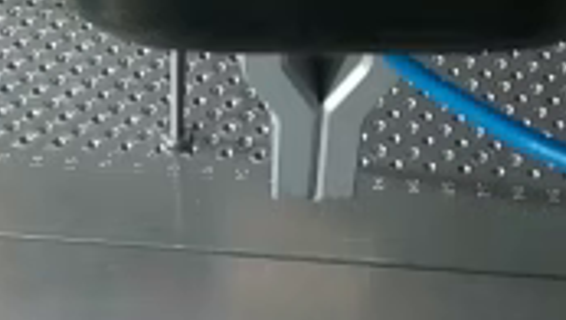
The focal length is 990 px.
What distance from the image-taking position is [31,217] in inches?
21.55

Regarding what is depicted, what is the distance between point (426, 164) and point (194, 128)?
14.0cm

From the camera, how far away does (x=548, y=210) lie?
1.888 feet

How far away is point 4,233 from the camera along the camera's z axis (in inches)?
21.25

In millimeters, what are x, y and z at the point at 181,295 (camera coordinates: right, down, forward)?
(-53, 71, 523)

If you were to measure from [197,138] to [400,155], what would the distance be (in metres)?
0.12

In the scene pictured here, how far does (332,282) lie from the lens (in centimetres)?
53.5

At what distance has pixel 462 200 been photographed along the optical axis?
1.890 ft

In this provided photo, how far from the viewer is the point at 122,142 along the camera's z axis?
0.59 metres

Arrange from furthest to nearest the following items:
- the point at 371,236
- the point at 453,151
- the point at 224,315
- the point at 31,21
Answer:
the point at 31,21 > the point at 453,151 > the point at 371,236 > the point at 224,315

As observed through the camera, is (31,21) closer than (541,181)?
No

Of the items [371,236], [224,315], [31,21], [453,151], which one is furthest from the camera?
[31,21]

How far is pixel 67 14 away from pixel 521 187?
31.2 centimetres

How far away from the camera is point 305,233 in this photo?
1.818 feet

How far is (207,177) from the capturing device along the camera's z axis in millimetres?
574

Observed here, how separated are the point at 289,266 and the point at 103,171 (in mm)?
123

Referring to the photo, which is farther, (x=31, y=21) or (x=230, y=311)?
(x=31, y=21)

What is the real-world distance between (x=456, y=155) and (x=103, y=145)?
21.0 centimetres

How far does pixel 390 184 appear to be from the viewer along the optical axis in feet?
1.91

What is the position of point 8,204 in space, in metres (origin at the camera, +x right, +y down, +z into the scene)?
(-0.154, 0.025, 0.553)

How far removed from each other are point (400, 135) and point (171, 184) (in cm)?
14.2

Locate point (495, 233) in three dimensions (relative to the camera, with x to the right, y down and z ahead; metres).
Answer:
(0.118, 0.041, 0.563)
